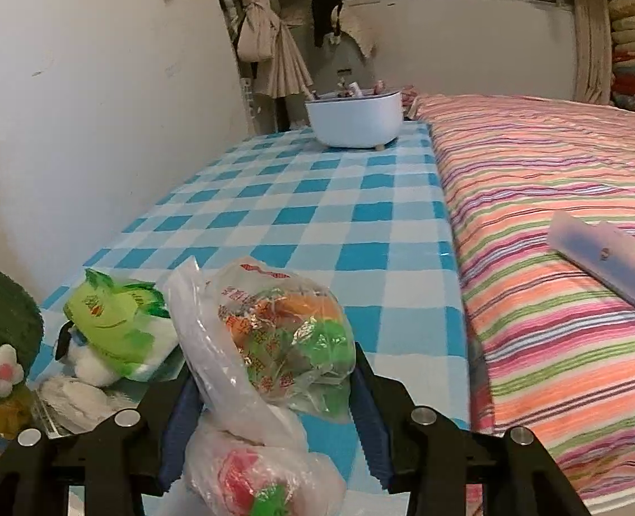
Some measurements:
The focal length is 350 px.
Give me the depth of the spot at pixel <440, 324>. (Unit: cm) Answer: 27.3cm.
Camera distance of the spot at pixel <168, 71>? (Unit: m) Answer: 0.975m.
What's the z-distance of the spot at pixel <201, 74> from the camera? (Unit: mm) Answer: 1180mm.
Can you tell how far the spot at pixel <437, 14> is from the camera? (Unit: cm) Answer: 195.2cm.
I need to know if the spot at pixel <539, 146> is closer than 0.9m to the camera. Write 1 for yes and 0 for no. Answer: 1
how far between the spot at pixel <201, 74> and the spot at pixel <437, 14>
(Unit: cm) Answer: 187.9cm.
